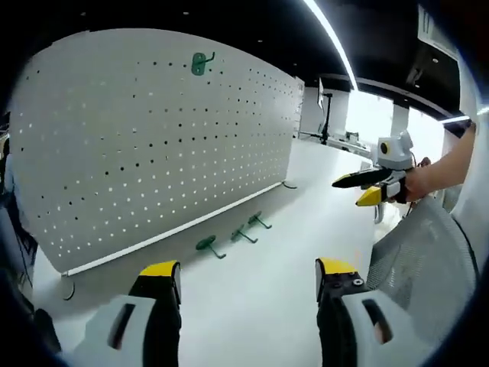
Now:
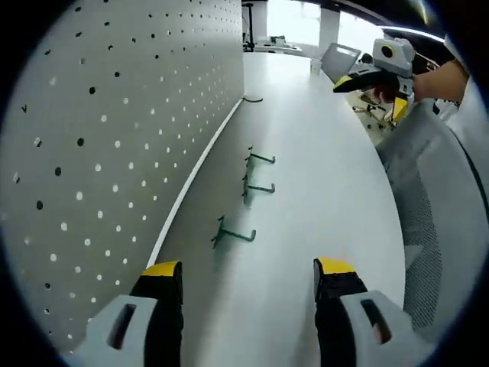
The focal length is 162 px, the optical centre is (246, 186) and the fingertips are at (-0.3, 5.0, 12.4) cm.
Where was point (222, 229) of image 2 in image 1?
[209, 244]
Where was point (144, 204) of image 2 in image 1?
[166, 209]
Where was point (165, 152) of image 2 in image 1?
[192, 192]
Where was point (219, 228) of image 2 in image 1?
[207, 242]
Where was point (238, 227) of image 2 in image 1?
[218, 248]
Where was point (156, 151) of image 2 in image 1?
[187, 188]
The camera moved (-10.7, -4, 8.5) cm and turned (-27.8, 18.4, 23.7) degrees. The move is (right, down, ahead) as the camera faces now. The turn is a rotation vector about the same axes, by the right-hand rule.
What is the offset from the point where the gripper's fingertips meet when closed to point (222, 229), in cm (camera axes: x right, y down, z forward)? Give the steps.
In image 1: (209, 244)
Lens distortion: small
With the camera's turn undone = (209, 244) rotated by (27.8, -18.4, -23.7) degrees = (166, 188)
Shift in x = 166 - 222 = -56 px
Pixels from centre = 166 - 246 = -80 px
Depth = (focal length × move right - pixels from centre × move ahead) / shift = (162 × (-10.7) - (-80) × 8.5) / (-56) = (-1733.4 - (-680)) / (-56) = -1053.4 / (-56) = 18.8 cm
Right of the camera = (x - centre x) × depth / focal length = (222 - 246) × 18.8 / 162 = -2.8 cm
Down from the camera = (y - centre y) × depth / focal length = (229 - 186) × 18.8 / 162 = 5.0 cm
From the fingertips = (right, down, depth) - fingertips = (-2.8, 5.0, 18.8) - (-0.3, 5.0, 12.4) = (-2.5, 0.0, 6.4) cm
Between the fingers? no
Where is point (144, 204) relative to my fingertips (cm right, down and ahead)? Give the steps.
In image 1: (166, 209)
Lens distortion: too large to triangulate
Depth by eye ≈ 14.3 cm
Right of the camera ≈ -10.5 cm
Down from the camera ≈ 1.8 cm
From the fingertips = (right, down, depth) - fingertips = (-10.5, 1.8, 14.3) - (-0.3, 5.0, 12.4) = (-10.2, -3.2, 1.9) cm
Between the fingers? no
